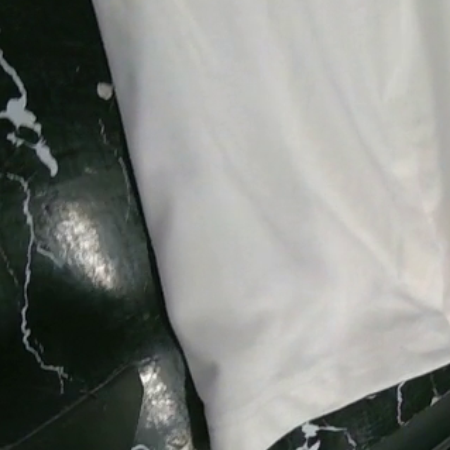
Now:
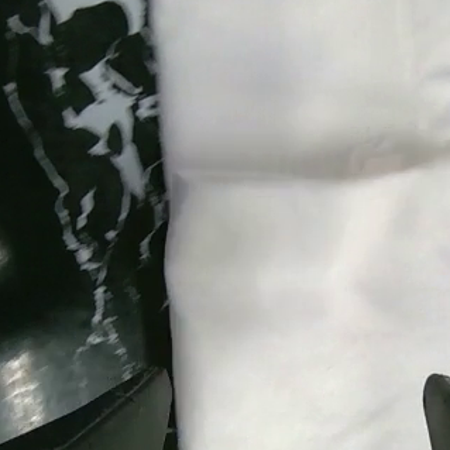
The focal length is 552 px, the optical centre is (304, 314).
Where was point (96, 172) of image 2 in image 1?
out of view
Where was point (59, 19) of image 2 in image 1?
out of view
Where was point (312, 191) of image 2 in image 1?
out of view
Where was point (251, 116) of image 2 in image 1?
out of view
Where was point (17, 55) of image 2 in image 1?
out of view
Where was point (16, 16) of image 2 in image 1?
out of view
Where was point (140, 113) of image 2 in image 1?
out of view
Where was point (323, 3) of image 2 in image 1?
out of view
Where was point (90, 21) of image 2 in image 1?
out of view
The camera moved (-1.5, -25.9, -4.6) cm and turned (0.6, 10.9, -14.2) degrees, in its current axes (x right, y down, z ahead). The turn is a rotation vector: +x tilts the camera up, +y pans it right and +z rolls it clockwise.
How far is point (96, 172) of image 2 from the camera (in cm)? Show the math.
In image 1: out of view, so can't triangulate
Estimated depth ≈ 16.5 cm
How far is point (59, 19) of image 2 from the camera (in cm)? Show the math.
In image 1: out of view, so can't triangulate
Estimated depth ≈ 14.9 cm
